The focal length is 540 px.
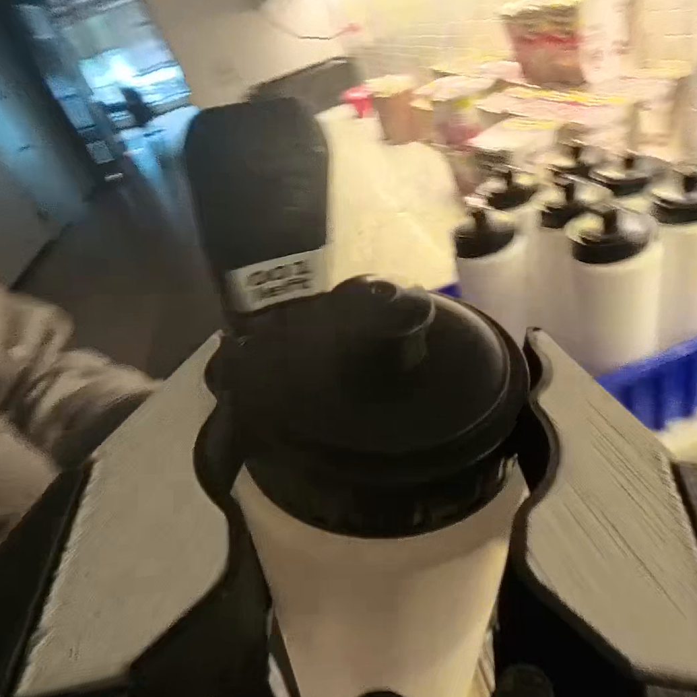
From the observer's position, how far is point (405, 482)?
0.097 m

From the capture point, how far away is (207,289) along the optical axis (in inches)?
143.04

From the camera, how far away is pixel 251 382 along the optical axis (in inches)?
4.36

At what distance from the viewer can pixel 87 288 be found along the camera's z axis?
464.8 centimetres

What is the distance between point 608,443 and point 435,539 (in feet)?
0.130

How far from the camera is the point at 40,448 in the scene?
0.876 feet

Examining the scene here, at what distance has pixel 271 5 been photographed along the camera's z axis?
276.2cm

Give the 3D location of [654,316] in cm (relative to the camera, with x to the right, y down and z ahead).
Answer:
(26.4, -2.4, 45.1)

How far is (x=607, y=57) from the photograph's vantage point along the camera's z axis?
76.4 cm

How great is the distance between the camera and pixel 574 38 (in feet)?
2.488

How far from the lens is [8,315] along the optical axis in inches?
11.13

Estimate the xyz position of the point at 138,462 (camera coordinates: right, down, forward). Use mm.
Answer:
(-34, 20, 92)

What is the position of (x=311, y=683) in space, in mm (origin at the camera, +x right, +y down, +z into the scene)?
(-10, 94, 144)
